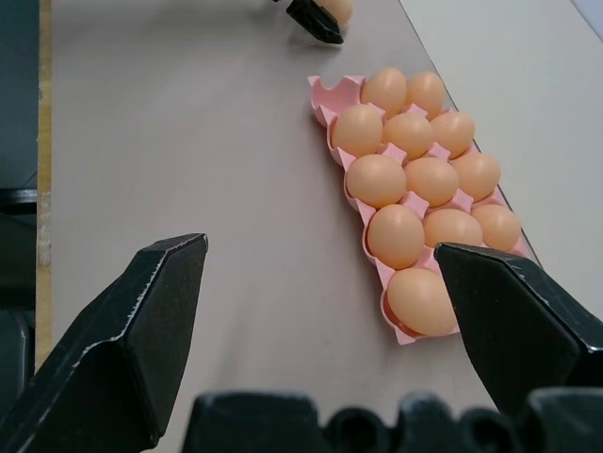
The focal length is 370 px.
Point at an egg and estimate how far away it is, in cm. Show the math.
Location: (394, 235)
Opposite edges: (369, 222), (422, 249)
Size in the image = √((422 − 369)² + (249 − 222)²) = 59 px
True size ≈ 3.9 cm
Distance from the camera = focal length × true size ÷ size in the image = 370 × 3.9 ÷ 59 = 24.5 cm
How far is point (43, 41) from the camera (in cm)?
31.8
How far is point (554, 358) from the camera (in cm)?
6.0
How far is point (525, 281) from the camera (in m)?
0.068
